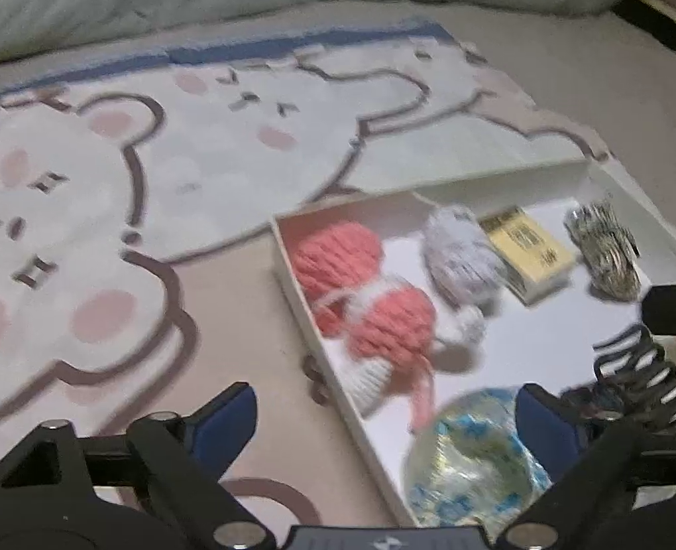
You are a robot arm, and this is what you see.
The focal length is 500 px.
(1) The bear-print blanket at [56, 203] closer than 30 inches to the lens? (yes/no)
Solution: yes
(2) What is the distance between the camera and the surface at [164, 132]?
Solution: The depth is 44.4 centimeters.
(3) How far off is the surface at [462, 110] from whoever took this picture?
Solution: Approximately 52.9 centimeters.
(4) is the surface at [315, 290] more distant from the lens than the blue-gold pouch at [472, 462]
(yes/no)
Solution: yes
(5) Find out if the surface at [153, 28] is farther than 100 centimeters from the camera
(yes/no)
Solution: no
